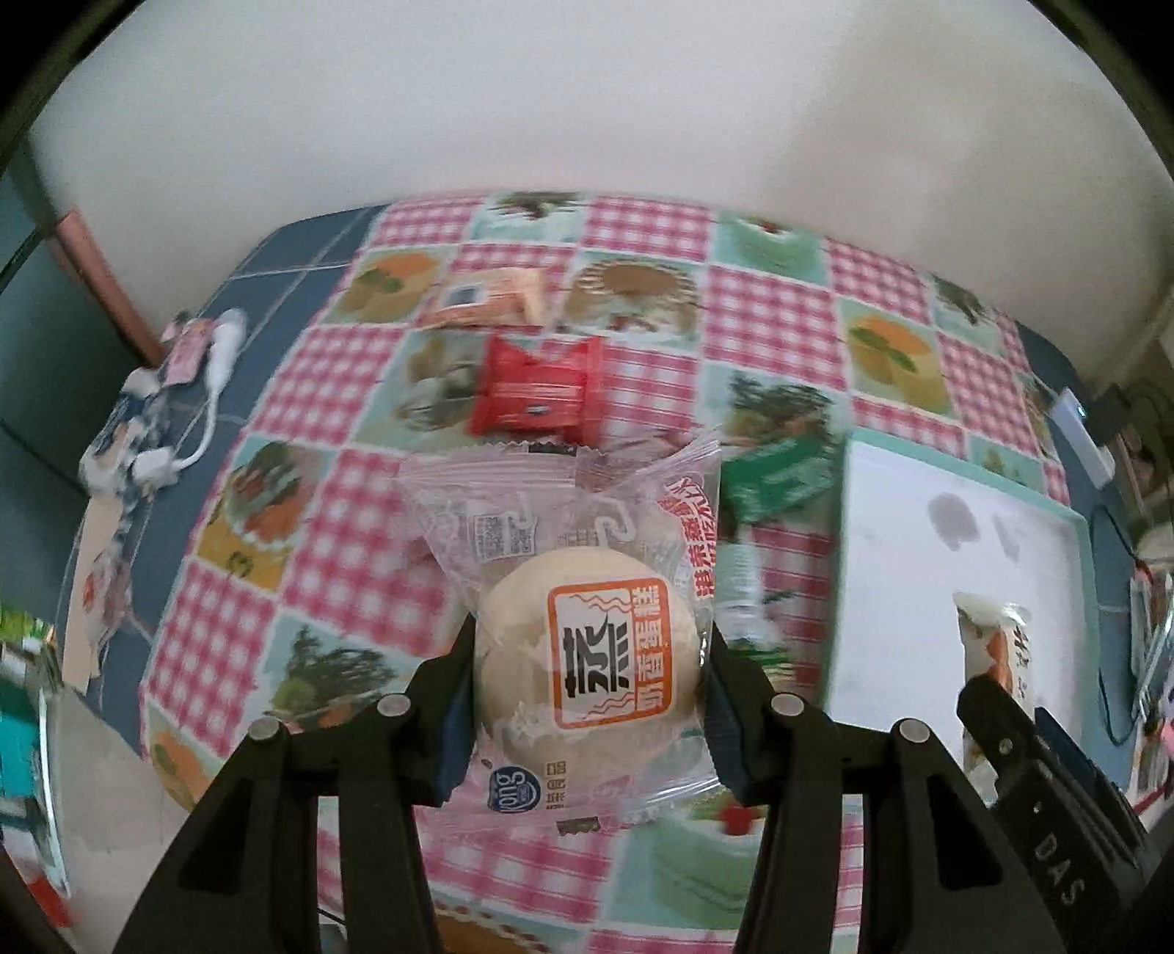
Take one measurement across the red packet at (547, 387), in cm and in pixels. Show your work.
True size ≈ 8.0 cm
Opposite edges: (480, 381), (605, 393)
Size in pixels = √((605 − 480)² + (393 − 381)²) = 126 px
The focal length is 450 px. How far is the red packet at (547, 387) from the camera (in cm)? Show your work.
Distance = focal length × true size ÷ size in pixels = 450 × 8.0 ÷ 126 = 28.6 cm
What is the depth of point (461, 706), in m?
0.080
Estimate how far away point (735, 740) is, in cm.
7.0
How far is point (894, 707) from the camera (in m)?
0.200
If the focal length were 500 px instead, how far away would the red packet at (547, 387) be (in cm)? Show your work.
Distance = focal length × true size ÷ size in pixels = 500 × 8.0 ÷ 126 = 31.7 cm
